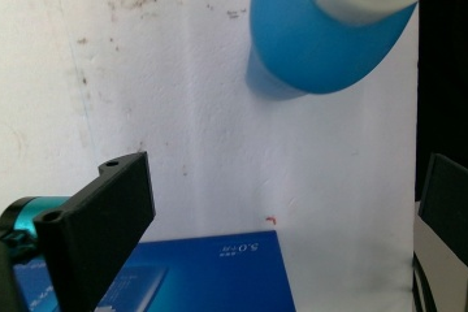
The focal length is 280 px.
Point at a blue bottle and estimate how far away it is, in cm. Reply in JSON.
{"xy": [323, 44], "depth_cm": 8.3}
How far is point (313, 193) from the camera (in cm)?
27.1
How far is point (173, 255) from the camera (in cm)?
24.1
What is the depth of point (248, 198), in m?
0.27
